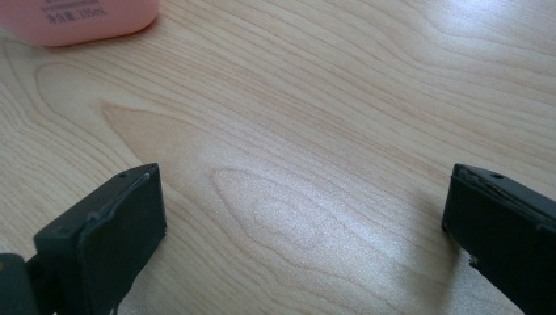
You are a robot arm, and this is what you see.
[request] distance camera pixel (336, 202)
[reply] Maybe 0.100 m.
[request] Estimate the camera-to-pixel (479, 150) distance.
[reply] Close to 0.109 m.
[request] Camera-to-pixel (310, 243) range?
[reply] Close to 0.094 m.
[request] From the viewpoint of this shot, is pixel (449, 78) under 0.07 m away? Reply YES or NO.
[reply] NO
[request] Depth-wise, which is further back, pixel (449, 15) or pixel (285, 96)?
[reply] Pixel (449, 15) is more distant.
